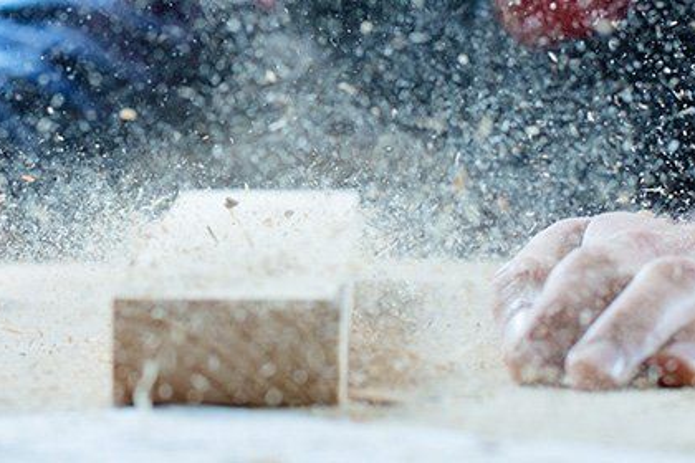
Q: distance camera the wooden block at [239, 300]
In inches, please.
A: around 25 in
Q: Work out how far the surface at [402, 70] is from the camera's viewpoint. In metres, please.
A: around 1.19 m
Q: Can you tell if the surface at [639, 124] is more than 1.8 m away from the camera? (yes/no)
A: no
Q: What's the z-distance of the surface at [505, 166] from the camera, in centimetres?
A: around 115 cm
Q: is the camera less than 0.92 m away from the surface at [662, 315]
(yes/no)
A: yes
